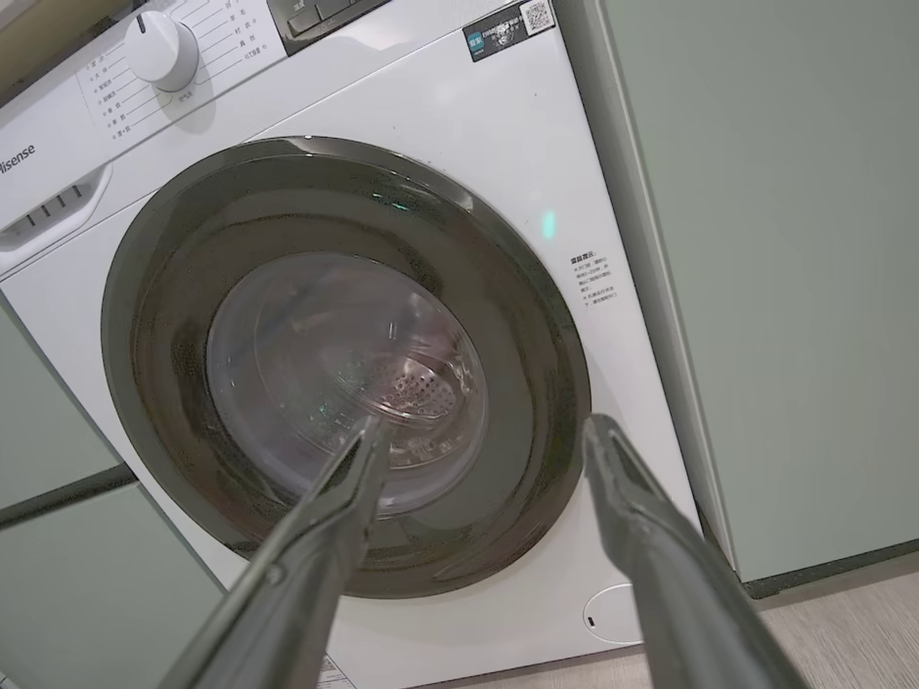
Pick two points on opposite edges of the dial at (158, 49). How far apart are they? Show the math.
Physical size ≈ 6.4 cm
Opposite edges: (126, 31), (196, 71)
Apparent size = √((196 − 126)² + (71 − 31)²) = 81 px
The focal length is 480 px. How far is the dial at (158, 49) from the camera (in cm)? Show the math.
Distance = focal length × physical size ÷ apparent size = 480 × 6.4 ÷ 81 = 37.9 cm
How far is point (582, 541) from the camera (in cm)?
54.3
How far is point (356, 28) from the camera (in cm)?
38.0
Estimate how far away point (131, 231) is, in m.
0.425
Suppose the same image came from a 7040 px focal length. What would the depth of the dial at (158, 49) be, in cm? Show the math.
Distance = focal length × physical size ÷ apparent size = 7040 × 6.4 ÷ 81 = 556.2 cm
